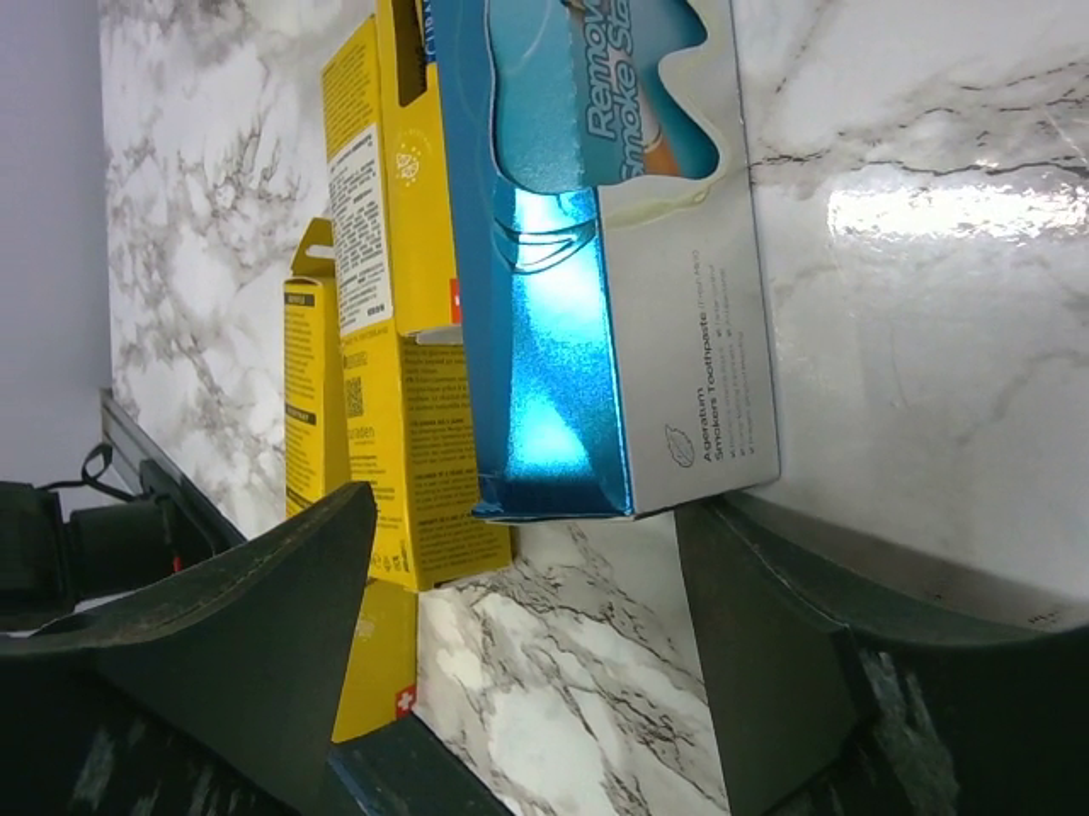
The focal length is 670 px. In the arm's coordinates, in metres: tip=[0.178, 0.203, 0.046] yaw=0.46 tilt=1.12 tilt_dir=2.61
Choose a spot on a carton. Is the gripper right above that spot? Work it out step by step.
Carton: pixel (615, 330)
Where the gripper would land: (620, 486)
Offset right in the picture ≈ 0.038 m
Offset up in the picture ≈ 0.034 m
Picture right, in the arm's axes = (cos(yaw), sin(yaw)) = (cos(0.46), sin(0.46)) = (0.896, 0.444)
Picture up, in the arm's axes = (-sin(yaw), cos(yaw)) = (-0.444, 0.896)
Move = offset right × picture right + offset up × picture up = 0.038 × (0.896, 0.444) + 0.034 × (-0.444, 0.896) = (0.019, 0.047) m
New position = tip + move = (0.178, 0.203) + (0.019, 0.047) = (0.197, 0.250) m
Distance to move = √(0.019² + 0.047²) = 0.051 m
Lined up (within 0.02 m)? 0.051 ≥ 0.02, so no
